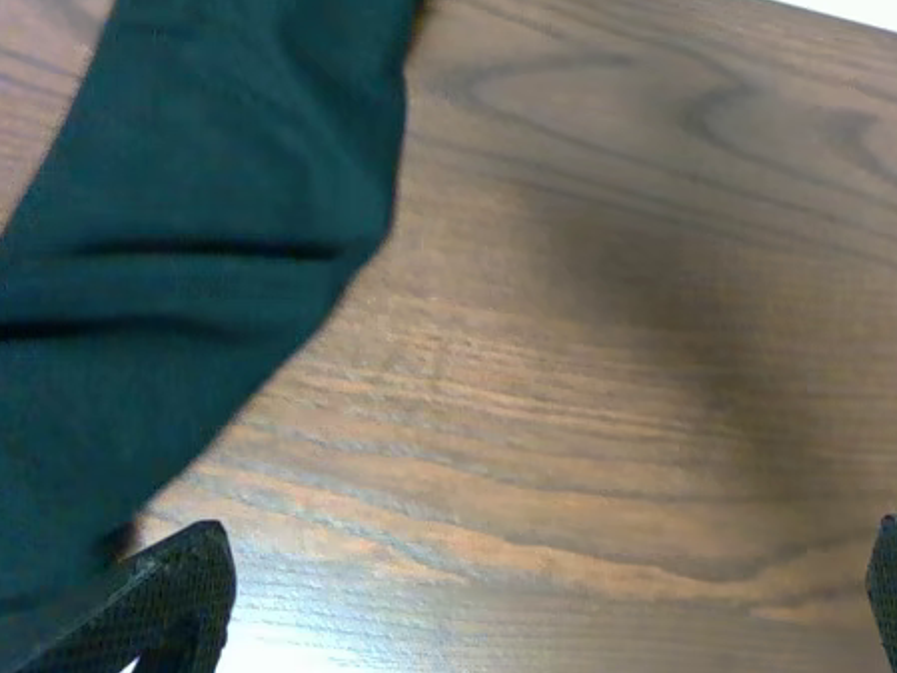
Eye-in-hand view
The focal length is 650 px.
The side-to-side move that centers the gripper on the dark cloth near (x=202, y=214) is 16 cm to the left.
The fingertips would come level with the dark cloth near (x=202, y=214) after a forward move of 23 cm.
